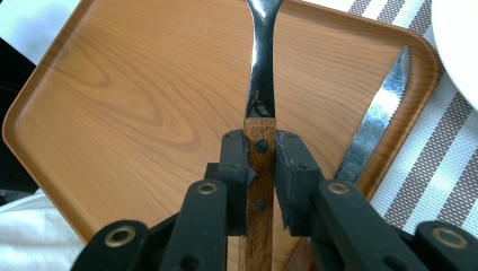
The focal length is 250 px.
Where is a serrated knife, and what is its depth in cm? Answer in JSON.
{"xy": [375, 120], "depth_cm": 16.1}
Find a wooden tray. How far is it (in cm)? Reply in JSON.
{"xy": [129, 95], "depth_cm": 24.8}
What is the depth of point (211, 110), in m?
0.210
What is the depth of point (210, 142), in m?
0.202
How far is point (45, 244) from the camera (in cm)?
23.1
